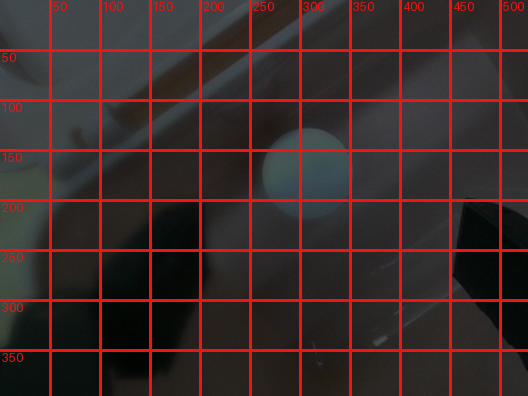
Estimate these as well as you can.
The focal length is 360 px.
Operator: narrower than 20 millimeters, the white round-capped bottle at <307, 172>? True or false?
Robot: false
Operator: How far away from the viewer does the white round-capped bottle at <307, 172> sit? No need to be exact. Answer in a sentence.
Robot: Measured from the camera, the white round-capped bottle at <307, 172> is 156 millimeters away.
